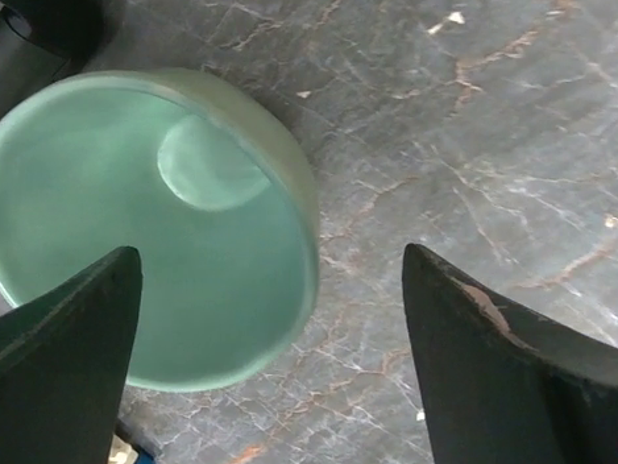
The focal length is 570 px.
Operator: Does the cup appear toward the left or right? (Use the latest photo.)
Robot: left
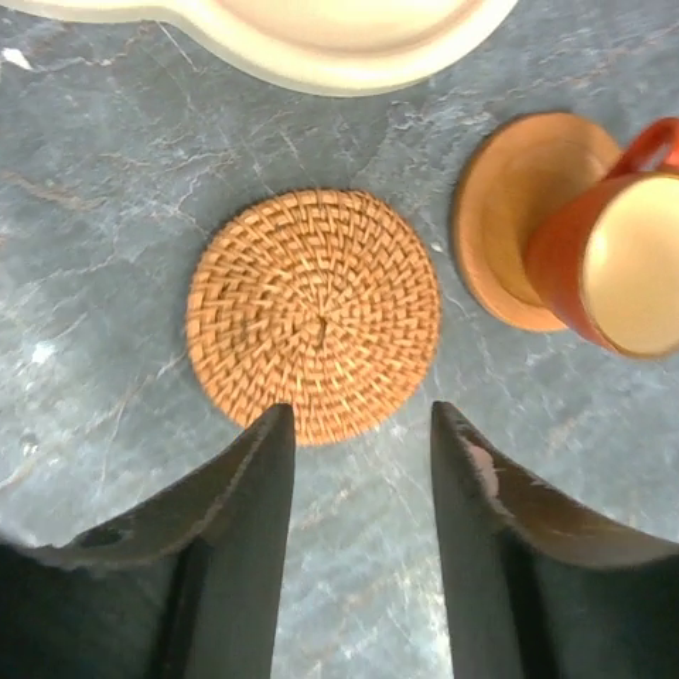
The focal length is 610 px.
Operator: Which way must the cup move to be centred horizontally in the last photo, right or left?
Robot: left
